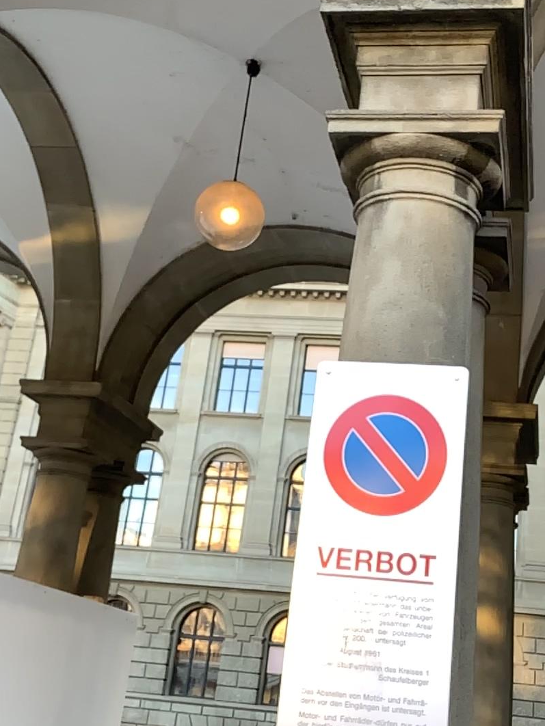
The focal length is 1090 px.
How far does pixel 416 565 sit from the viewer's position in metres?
2.65

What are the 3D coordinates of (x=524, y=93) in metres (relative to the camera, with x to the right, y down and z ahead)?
(0.85, -0.91, 3.60)

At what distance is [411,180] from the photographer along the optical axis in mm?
3070

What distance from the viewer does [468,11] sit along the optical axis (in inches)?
123

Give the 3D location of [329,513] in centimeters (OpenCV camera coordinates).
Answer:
(14, 38, 275)

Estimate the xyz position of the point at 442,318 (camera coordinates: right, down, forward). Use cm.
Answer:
(47, -12, 298)

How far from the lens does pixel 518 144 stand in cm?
359

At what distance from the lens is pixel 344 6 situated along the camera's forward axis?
10.6 feet

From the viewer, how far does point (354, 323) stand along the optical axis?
306 cm

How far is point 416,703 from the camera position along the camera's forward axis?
2555 mm

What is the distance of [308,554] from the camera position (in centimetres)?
272

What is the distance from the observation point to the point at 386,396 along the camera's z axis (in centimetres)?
280
